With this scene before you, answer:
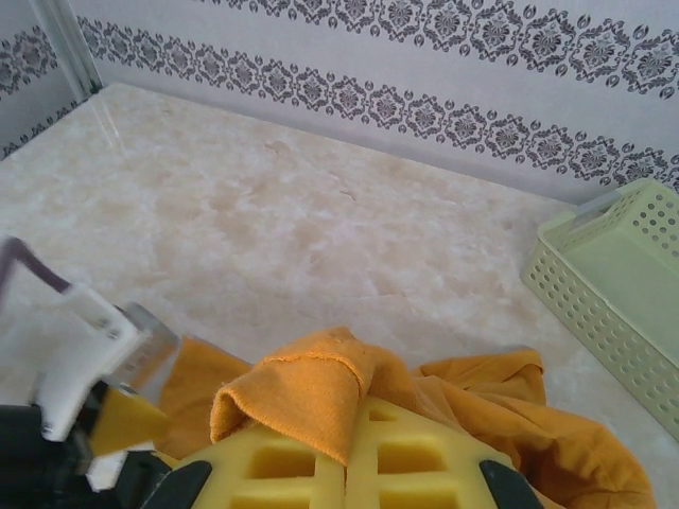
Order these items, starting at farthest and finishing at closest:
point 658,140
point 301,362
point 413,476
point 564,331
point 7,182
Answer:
1. point 7,182
2. point 658,140
3. point 564,331
4. point 301,362
5. point 413,476

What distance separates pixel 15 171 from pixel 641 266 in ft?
2.904

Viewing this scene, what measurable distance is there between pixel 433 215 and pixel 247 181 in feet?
0.892

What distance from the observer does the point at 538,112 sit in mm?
548

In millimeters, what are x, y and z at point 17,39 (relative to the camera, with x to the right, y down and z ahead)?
(-513, -349, 659)

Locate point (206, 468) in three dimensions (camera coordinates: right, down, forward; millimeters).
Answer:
(-20, 31, 62)

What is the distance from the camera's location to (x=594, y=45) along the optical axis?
0.472m

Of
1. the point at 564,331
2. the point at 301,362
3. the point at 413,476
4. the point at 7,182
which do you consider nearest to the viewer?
the point at 413,476

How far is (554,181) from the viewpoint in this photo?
2.003 feet

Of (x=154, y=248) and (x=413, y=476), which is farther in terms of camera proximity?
(x=154, y=248)

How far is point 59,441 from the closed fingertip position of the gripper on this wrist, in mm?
200

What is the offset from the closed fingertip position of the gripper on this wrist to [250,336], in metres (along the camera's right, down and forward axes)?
(-0.098, 0.050, 0.365)

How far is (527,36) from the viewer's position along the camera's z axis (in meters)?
0.489

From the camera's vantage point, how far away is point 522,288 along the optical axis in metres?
0.512

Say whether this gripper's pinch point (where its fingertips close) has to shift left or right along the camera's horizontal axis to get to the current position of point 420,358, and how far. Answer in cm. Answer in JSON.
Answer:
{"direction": "right", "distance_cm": 8.7}

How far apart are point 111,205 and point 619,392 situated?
0.660 meters

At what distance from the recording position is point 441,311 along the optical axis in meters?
0.488

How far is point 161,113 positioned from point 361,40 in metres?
0.368

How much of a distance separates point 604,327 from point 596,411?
0.283 ft

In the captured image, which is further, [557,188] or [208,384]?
[557,188]

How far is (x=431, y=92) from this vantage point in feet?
1.903

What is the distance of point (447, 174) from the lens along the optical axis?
640 millimetres

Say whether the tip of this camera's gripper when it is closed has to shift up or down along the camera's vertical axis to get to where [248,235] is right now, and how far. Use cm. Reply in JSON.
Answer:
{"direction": "up", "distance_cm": 6.6}

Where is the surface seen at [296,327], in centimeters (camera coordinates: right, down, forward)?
(-4.8, 7.6, 46.8)

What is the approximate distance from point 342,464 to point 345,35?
60.4 centimetres

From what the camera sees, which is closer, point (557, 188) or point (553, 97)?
point (553, 97)

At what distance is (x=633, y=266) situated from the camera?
0.539m
